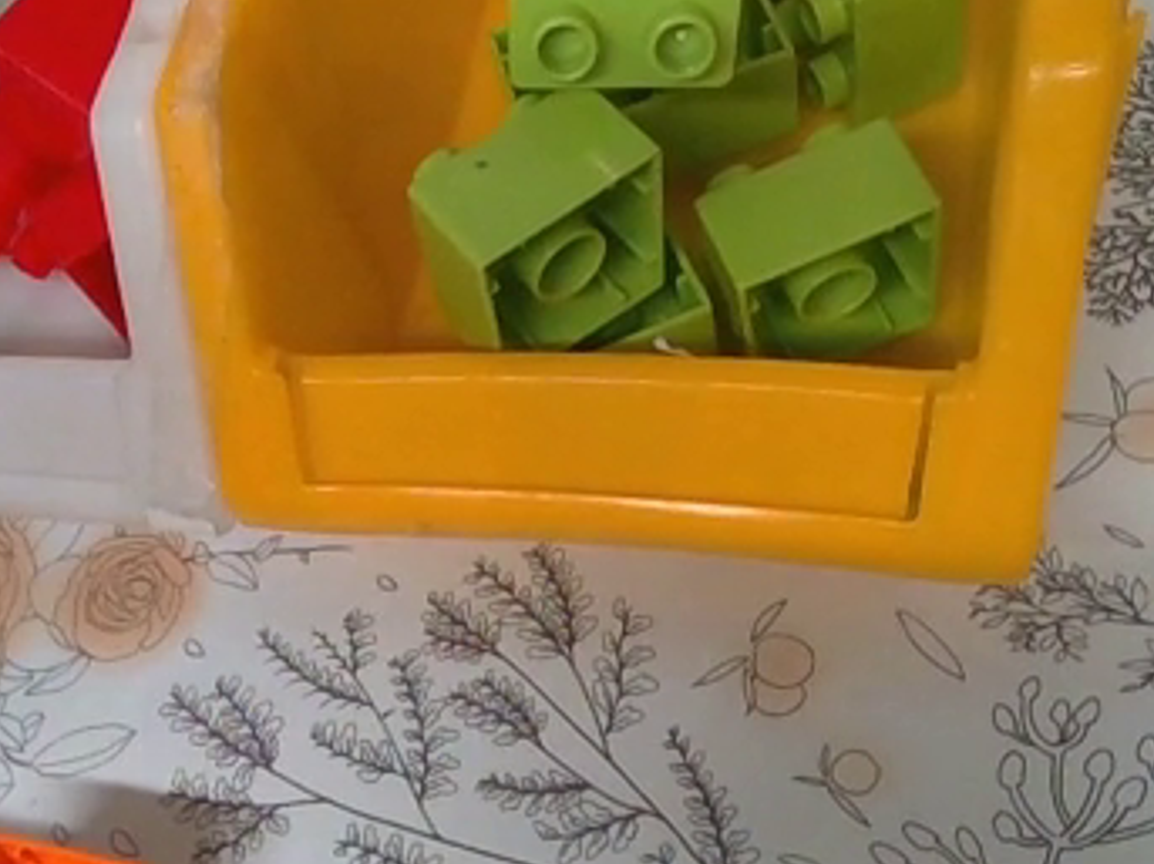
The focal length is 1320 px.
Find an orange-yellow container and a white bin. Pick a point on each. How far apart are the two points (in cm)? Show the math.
Orange-yellow container: pixel (334, 58), depth: about 21.1 cm
White bin: pixel (28, 425), depth: about 22.1 cm
Difference in the image plane: about 7.8 cm
Depth difference = 22.1 - 21.1 = 1.0 cm
Straight-line distance = sqrt(difference in the image plane^2 + depth difference^2) = sqrt(7.8^2 + 1.0^2) = 7.9 cm
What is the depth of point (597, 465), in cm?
18.6
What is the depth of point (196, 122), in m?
0.182
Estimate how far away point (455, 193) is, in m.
0.187
